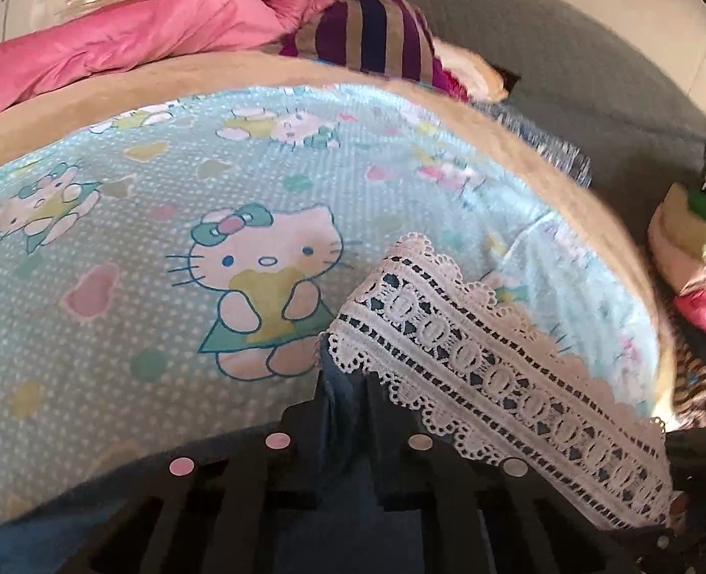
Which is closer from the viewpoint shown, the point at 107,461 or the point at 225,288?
the point at 107,461

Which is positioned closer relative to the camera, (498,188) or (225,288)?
(225,288)

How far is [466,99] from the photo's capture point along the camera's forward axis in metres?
0.70

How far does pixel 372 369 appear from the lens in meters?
0.11

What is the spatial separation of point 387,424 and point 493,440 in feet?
0.17

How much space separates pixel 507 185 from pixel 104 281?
40.3cm

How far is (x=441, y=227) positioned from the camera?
225mm

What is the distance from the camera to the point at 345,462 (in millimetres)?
102

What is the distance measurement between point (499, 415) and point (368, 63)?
2.492 ft

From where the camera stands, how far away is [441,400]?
0.360 feet

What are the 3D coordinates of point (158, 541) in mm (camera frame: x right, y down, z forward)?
(-37, 48, 35)

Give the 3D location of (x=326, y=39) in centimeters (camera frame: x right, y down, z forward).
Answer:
(-5.8, -58.9, 56.7)

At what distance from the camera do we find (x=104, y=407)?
0.09 metres

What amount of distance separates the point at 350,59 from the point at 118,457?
2.595 feet

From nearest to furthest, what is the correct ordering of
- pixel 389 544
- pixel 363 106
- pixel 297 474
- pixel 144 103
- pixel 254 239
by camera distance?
pixel 297 474 → pixel 389 544 → pixel 254 239 → pixel 144 103 → pixel 363 106

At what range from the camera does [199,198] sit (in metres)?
0.17

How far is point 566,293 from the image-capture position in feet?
0.80

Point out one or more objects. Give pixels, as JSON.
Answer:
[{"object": "pink quilt", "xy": [113, 46]}, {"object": "lace band", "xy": [494, 351]}, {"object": "purple striped garment", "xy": [377, 31]}]
